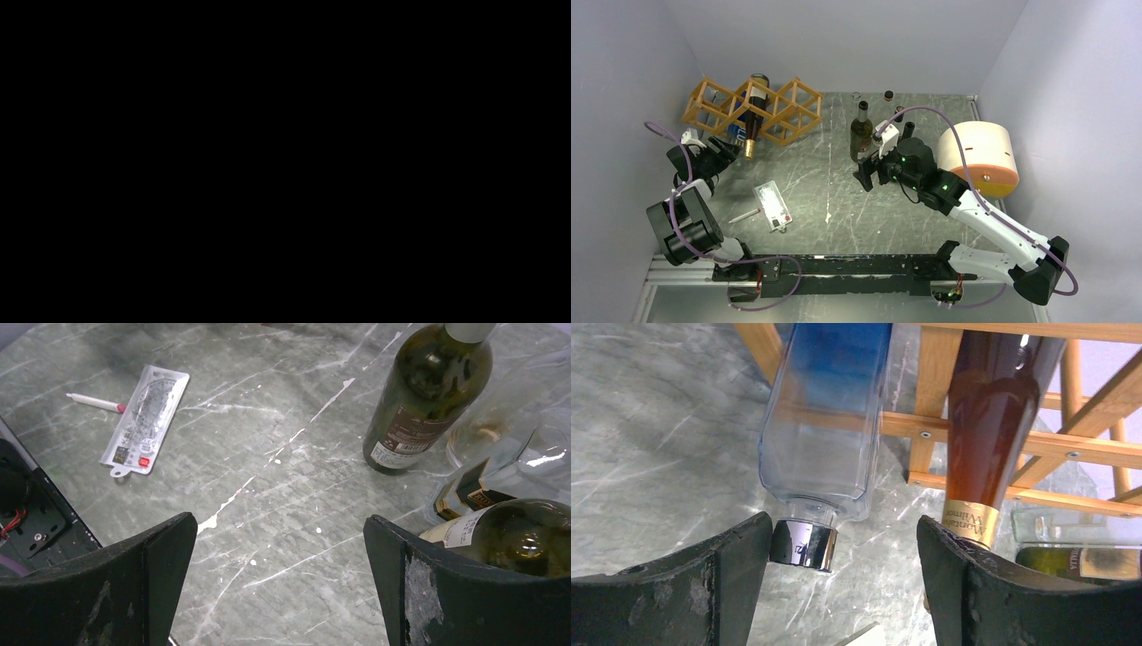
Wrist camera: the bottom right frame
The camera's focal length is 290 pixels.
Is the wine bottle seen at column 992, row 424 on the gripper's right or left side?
Right
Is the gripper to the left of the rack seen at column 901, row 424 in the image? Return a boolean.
True
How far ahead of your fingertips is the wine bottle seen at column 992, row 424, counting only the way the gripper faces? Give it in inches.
1.8in
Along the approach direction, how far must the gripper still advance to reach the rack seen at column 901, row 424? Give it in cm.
8.6cm
